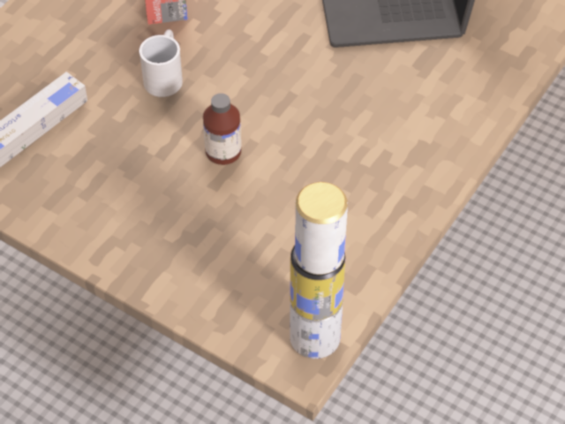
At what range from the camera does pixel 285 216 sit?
210.4 cm

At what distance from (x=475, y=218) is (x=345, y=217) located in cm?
118.8

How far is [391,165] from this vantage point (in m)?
2.163

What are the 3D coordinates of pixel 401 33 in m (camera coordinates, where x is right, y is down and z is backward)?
(0.205, -0.308, -2.319)

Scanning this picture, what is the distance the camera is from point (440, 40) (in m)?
2.325

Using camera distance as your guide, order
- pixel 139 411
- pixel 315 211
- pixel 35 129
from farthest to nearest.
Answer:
pixel 139 411 → pixel 35 129 → pixel 315 211

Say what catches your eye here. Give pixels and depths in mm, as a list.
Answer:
- bottle [222,131]: 2095 mm
- mug [161,64]: 2186 mm

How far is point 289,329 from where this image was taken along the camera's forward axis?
6.505ft

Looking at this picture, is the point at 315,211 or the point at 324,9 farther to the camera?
the point at 324,9

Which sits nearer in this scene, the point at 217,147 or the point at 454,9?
the point at 217,147

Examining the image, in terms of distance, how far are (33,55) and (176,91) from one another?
0.263 m

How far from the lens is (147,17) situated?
2.332 m

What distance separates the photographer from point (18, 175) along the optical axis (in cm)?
215.1

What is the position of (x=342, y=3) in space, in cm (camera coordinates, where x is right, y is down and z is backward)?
(10.5, -36.5, -236.0)

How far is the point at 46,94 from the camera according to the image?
2.199m

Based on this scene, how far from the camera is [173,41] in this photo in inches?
87.33

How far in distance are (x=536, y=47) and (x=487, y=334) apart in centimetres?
64.1

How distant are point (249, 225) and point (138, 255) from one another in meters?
0.179
